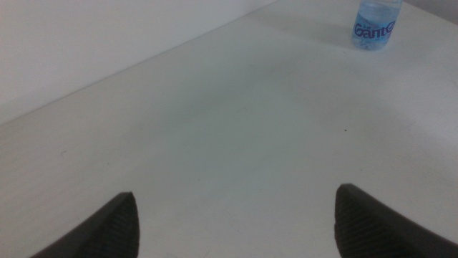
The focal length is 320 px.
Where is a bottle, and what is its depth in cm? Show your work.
Position in the image: (374, 22)
Endpoints: (355, 18), (393, 27)
Span in the image = √((393 - 355)² + (27 - 18)²) = 39 px
True span ≈ 6.1 cm
Distance = focal length · true span / span in the image = 320 · 6.1 / 39 = 50.1 cm
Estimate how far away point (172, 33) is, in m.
0.580
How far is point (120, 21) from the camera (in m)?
0.513
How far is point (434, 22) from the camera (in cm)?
63.4
